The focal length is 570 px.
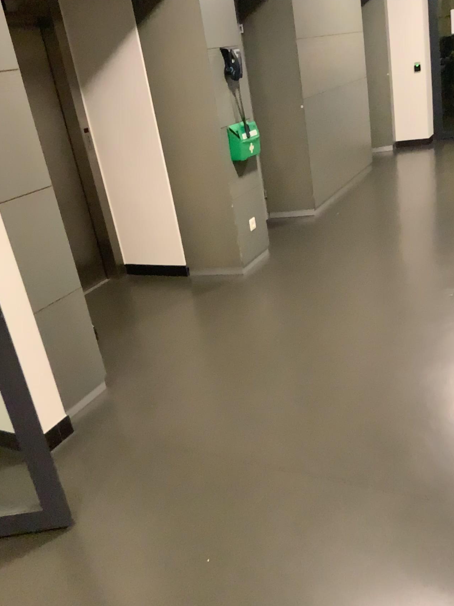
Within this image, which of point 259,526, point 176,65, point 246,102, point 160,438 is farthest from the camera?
point 246,102

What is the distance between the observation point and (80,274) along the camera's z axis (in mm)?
4651

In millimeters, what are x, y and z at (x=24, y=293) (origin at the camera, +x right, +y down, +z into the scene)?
(-900, -43, 2548)

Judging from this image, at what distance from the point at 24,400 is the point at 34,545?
55cm

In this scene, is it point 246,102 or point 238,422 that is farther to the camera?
point 246,102

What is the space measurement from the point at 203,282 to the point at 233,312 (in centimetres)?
69

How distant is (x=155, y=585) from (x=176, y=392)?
1.17 metres

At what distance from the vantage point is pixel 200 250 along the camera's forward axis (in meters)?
4.42

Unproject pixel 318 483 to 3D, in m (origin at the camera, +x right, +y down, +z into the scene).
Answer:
(0.33, 0.66, 2.10)

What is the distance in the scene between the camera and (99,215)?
4.65m

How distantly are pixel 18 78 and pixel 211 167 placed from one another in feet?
6.20

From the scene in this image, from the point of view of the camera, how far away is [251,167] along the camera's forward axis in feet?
14.5

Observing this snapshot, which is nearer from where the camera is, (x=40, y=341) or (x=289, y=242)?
(x=40, y=341)

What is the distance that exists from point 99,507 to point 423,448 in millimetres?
1246

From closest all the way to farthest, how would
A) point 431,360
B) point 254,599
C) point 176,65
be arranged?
1. point 254,599
2. point 431,360
3. point 176,65

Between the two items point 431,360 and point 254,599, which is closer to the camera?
point 254,599

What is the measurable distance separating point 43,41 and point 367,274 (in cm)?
287

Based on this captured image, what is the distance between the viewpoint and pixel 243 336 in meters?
3.38

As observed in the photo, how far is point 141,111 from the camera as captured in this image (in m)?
4.11

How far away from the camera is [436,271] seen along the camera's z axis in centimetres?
376

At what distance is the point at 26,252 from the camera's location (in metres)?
2.57

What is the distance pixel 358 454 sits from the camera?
221 centimetres

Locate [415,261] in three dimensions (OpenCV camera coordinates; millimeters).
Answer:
(1329, -295, 4027)
